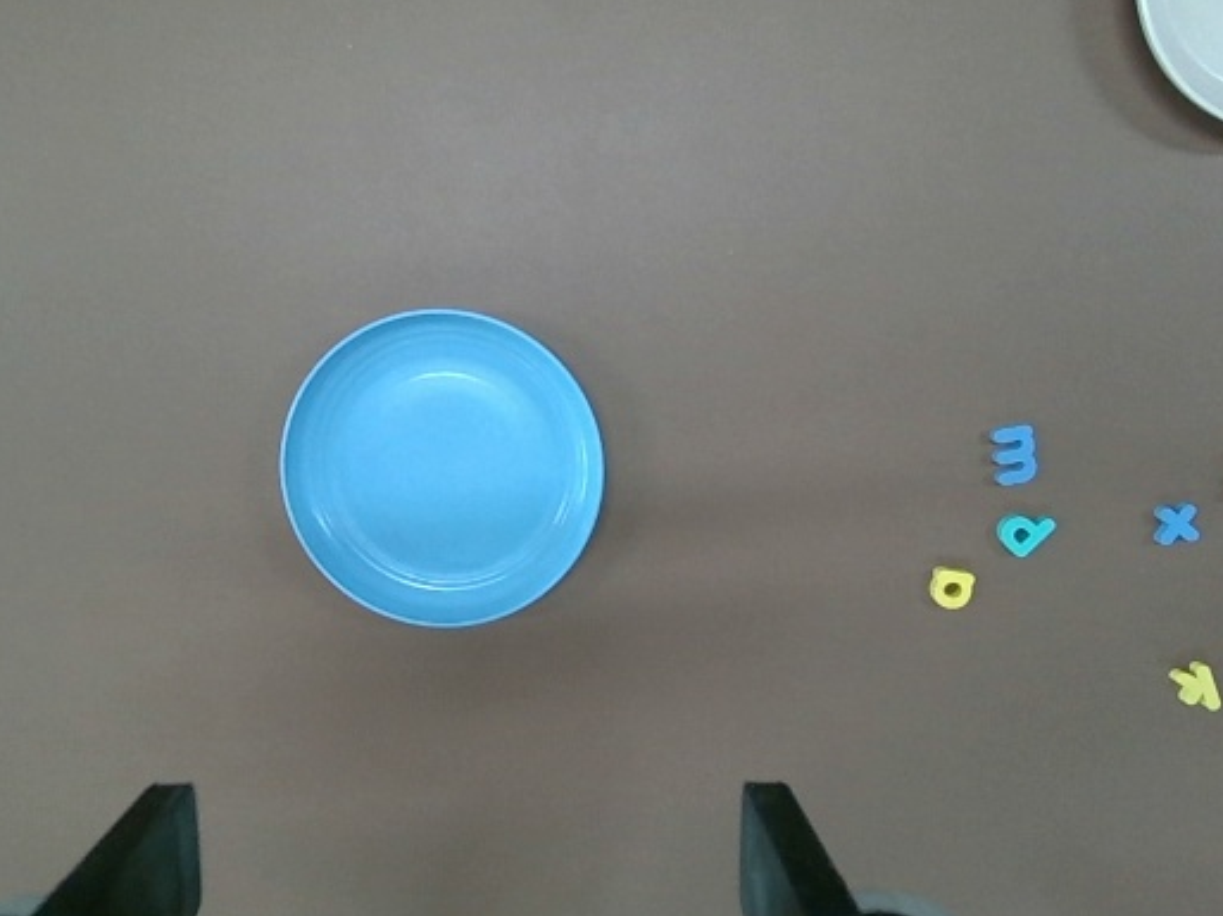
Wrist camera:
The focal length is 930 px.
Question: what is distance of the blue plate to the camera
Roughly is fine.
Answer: 580 mm

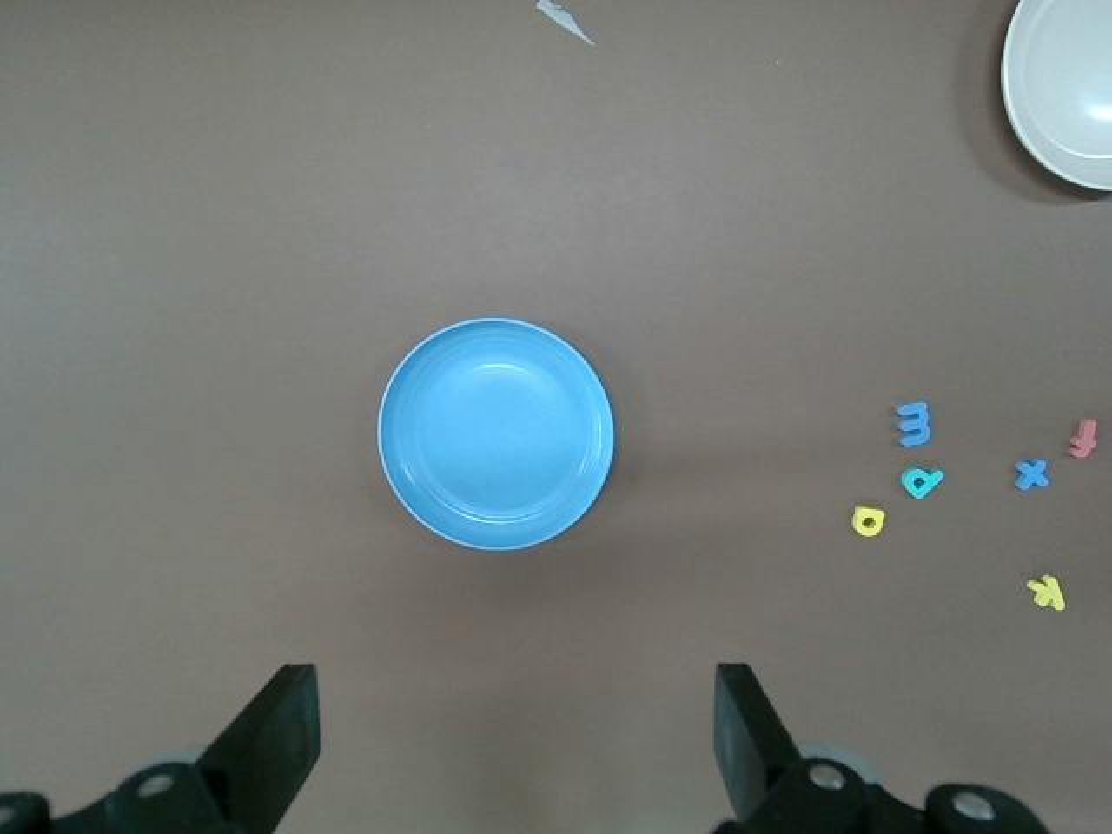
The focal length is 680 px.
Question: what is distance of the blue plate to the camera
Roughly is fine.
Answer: 580 mm

